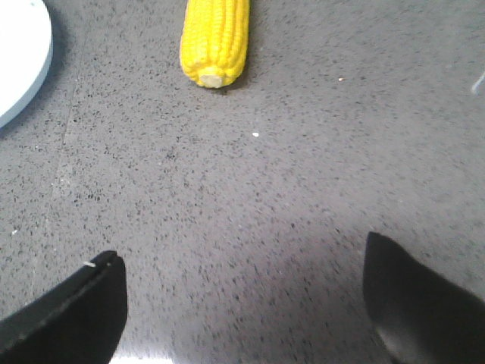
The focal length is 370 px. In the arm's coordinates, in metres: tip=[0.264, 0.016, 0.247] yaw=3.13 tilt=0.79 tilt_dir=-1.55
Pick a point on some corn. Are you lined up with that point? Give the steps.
Corn: pixel (214, 36)
Spot straight below the gripper: (257, 313)
Gap right in the image ≈ -0.024 m
Gap up in the image ≈ 0.186 m
Image right, in the arm's axes = (cos(yaw), sin(yaw)) = (cos(3.13), sin(3.13)) = (-1.000, 0.012)
Image up, in the arm's axes = (-sin(yaw), cos(yaw)) = (-0.012, -1.000)
Move = gap right × image right + gap up × image up = -0.024 × (-1.000, 0.012) + 0.186 × (-0.012, -1.000) = (0.022, -0.186) m
New position = tip + move = (0.264, 0.016) + (0.022, -0.186) = (0.286, -0.170) m
Length of the move = √(0.022² + (-0.186)²) = 0.187 m
Lined up (within 0.02 m)? 0.187 ≥ 0.02, so no
